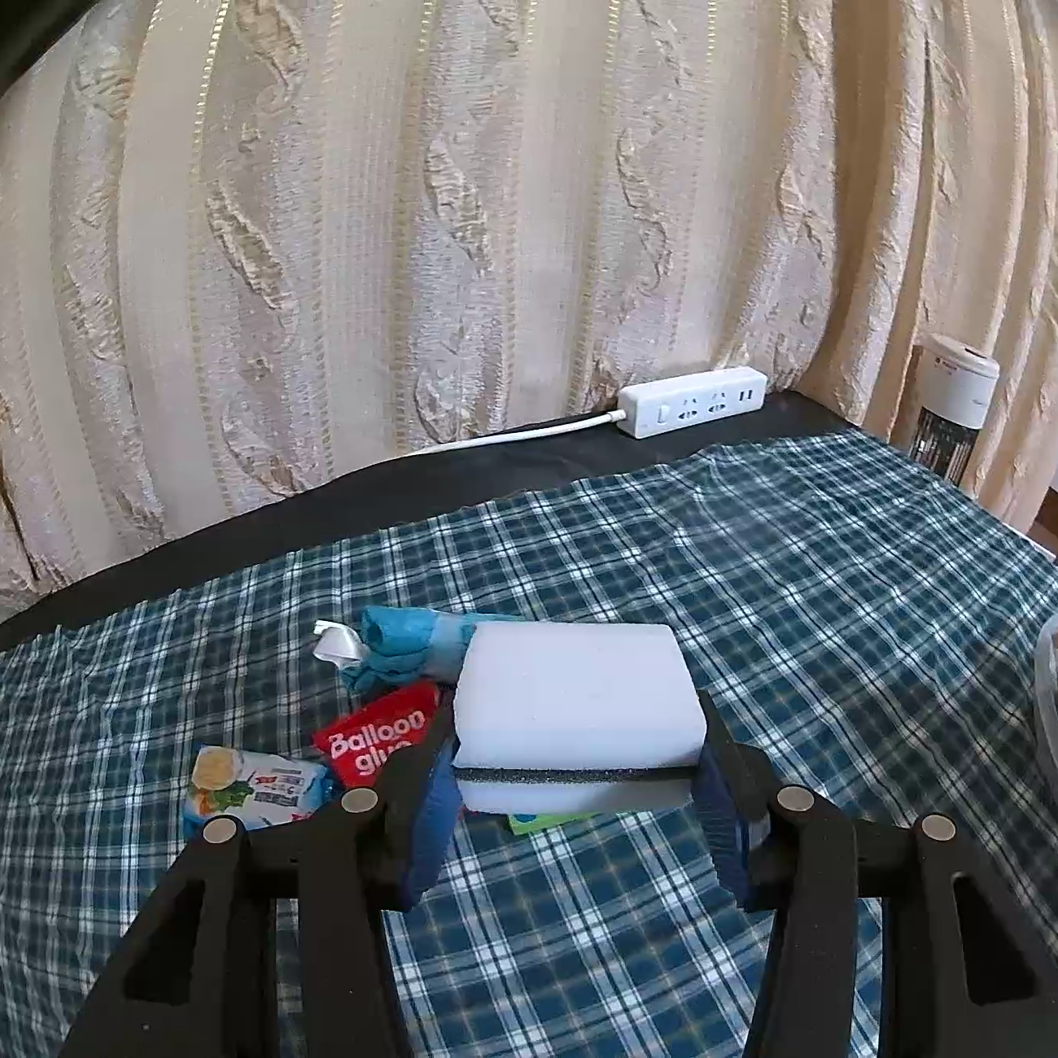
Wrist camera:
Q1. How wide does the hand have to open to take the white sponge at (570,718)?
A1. approximately 5.2 centimetres

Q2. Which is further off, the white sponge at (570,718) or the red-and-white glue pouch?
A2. the red-and-white glue pouch

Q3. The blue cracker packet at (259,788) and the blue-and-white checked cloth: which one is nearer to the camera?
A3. the blue cracker packet

